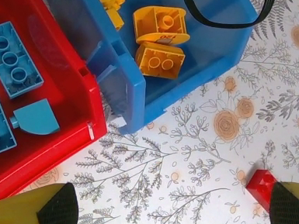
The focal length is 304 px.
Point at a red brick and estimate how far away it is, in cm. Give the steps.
Pixel: (258, 184)
Edges: (255, 198), (276, 179)
Apparent span = √((276 − 255)² + (198 − 179)²) = 28 px
True span ≈ 3.5 cm
Distance = focal length × true span / apparent span = 304 × 3.5 / 28 = 38.0 cm
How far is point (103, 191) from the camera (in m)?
0.304
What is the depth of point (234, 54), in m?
0.328
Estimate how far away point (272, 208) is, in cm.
9.2
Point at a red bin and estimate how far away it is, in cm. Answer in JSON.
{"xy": [65, 105], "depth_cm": 29.6}
